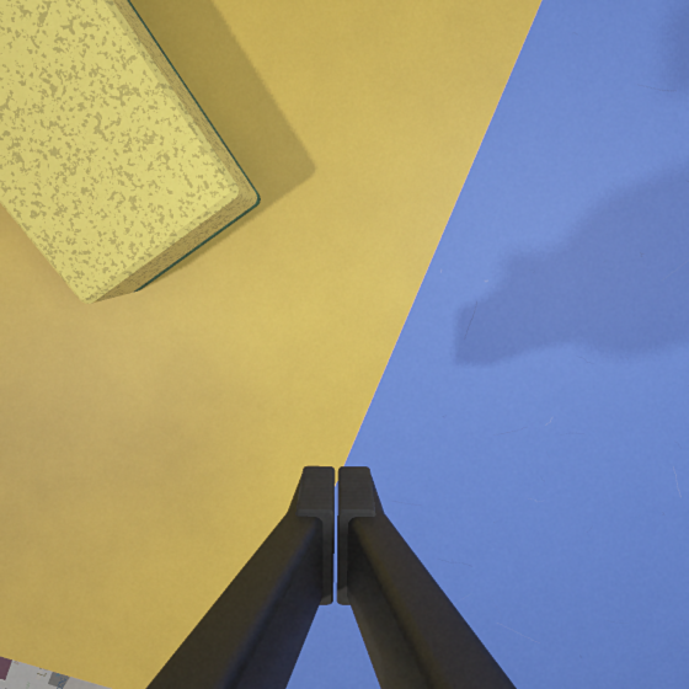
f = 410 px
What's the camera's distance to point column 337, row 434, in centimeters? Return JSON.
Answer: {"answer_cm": 19.9}
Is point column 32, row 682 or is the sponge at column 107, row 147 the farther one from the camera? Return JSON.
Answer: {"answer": "point column 32, row 682"}
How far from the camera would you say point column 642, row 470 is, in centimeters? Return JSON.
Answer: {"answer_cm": 20.2}
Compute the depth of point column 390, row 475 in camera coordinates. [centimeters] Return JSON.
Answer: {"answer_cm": 20.5}
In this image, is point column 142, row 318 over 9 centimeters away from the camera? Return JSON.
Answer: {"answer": true}
